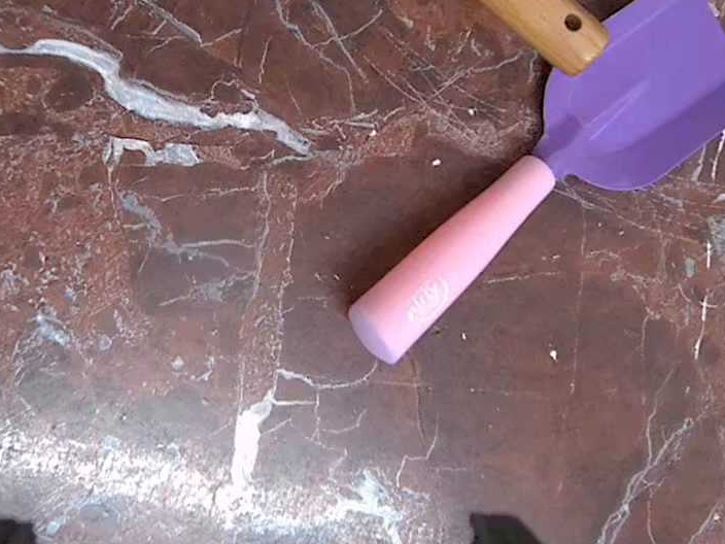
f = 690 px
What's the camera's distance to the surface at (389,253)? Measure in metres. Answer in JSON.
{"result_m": 0.298}
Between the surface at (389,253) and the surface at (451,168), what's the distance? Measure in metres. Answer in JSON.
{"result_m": 0.043}
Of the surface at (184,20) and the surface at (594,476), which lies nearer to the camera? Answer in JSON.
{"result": "surface at (184,20)"}
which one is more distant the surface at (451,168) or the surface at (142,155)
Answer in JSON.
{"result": "surface at (451,168)"}
